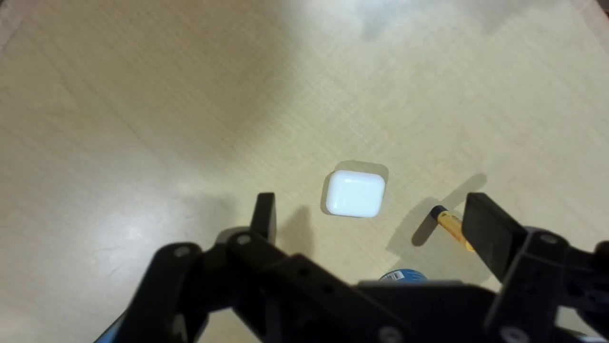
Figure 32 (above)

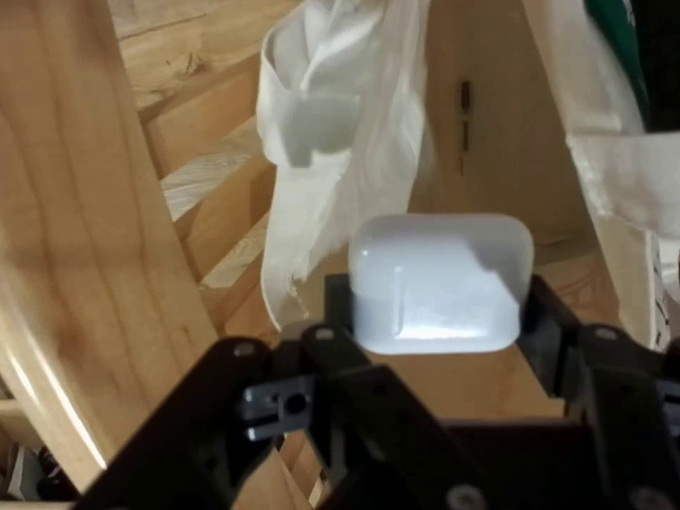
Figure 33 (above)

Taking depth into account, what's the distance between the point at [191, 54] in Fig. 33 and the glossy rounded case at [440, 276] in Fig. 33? 1080 millimeters.
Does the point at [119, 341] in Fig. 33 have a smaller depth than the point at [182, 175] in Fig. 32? Yes.
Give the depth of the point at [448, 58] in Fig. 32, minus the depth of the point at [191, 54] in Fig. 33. -769 millimeters.
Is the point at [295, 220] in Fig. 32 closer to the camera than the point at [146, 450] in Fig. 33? No.
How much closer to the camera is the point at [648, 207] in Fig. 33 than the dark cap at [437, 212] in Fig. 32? 193 millimeters.
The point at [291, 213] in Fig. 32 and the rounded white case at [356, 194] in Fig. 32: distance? 67 millimeters.
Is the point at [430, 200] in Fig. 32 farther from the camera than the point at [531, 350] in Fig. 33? Yes.
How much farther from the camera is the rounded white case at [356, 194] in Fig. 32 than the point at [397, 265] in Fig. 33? 174 millimeters.
